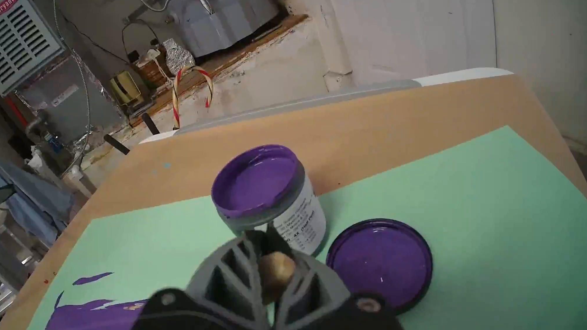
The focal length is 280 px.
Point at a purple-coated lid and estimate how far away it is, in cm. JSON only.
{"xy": [380, 256], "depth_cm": 19.6}
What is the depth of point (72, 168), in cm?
130.4
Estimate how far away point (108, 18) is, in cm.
172.2
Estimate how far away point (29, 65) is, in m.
1.062
